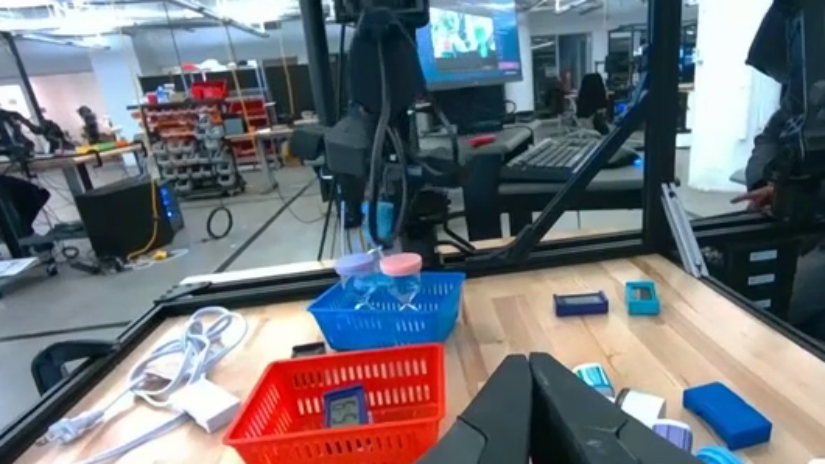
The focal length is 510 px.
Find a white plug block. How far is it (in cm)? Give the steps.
Location: (203, 399)
Endpoints: (194, 418), (217, 387)
Size in pixels = sqrt((217 - 194)**2 + (418 - 387)**2) = 39 px
True size ~ 3.5 cm
Distance = focal length * true size / size in pixels = 510 * 3.5 / 39 = 45.8 cm
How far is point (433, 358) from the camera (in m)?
0.436
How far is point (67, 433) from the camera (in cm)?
44.7
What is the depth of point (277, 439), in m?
0.339
